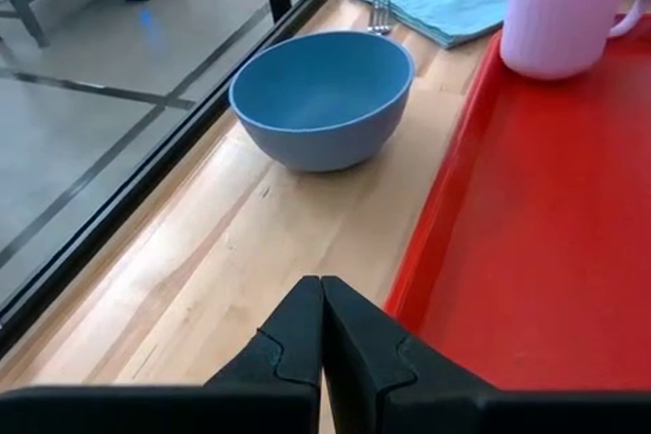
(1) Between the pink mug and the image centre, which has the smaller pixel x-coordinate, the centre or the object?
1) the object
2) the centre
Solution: 2) the centre
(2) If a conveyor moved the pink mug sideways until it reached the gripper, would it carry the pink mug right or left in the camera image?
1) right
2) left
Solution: 2) left
